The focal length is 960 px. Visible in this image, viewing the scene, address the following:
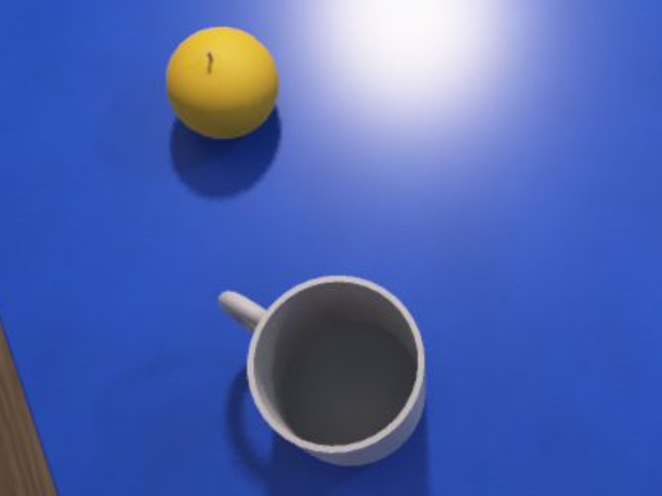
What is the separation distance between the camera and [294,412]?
0.563 m

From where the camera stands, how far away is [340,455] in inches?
18.84

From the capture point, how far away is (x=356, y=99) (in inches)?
24.41

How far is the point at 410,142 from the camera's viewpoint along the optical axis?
1.994ft

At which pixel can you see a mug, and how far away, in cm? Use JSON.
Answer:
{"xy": [335, 367], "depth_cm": 56.8}

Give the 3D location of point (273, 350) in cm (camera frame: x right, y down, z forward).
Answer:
(-3.1, 5.5, 52.2)

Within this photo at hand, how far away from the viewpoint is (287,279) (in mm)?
590

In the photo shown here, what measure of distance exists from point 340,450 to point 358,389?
0.342ft

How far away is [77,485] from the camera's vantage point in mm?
569

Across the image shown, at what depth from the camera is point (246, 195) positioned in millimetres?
609

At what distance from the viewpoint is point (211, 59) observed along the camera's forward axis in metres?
0.565

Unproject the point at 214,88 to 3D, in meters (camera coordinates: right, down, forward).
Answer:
(-0.068, -0.094, 0.565)
